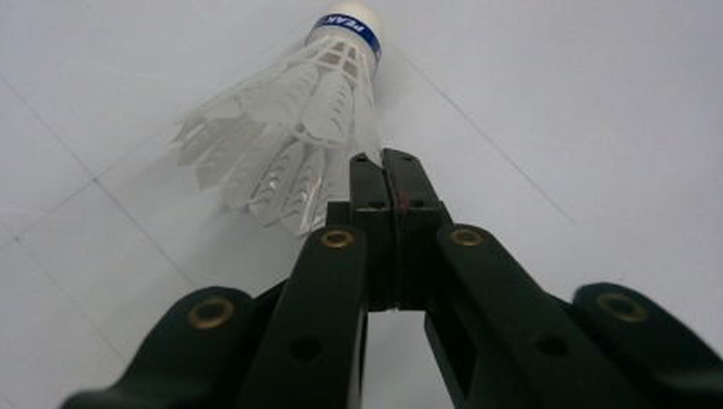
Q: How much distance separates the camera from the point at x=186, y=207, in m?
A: 0.131 m
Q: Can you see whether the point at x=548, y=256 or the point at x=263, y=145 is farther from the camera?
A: The point at x=548, y=256
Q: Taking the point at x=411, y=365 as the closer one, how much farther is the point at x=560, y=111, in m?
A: 0.030 m
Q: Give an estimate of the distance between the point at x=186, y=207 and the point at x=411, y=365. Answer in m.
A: 0.097 m
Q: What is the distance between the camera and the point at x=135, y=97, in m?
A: 0.137 m
